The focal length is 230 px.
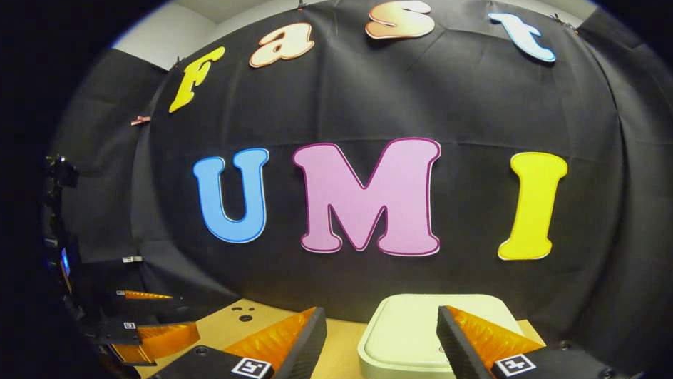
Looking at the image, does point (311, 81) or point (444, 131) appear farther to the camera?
point (311, 81)

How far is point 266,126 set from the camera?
0.60 meters

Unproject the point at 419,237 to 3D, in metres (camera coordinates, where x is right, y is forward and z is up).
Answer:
(0.185, 0.478, -0.120)

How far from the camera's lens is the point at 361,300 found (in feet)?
1.90

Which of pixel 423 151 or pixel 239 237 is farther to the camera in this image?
pixel 239 237

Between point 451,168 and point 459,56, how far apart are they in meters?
0.34

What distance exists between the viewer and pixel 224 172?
0.65 m

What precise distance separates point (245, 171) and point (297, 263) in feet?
1.07

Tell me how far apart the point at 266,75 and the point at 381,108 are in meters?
0.40

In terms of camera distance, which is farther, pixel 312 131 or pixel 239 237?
pixel 239 237

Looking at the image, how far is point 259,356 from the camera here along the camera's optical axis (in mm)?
73

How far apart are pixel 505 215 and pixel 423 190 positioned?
7.99 inches

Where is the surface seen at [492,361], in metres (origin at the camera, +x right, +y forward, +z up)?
(0.060, 0.050, -0.079)

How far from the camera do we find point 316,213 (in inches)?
21.96

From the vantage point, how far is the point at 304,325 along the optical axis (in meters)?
0.11

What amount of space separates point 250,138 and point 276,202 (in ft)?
0.74

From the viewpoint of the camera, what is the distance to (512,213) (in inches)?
15.54

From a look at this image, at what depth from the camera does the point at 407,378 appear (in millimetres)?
141

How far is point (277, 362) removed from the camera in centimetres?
6.9

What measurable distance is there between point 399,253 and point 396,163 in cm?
23.7

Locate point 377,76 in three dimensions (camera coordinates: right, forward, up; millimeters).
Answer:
(86, 499, 323)
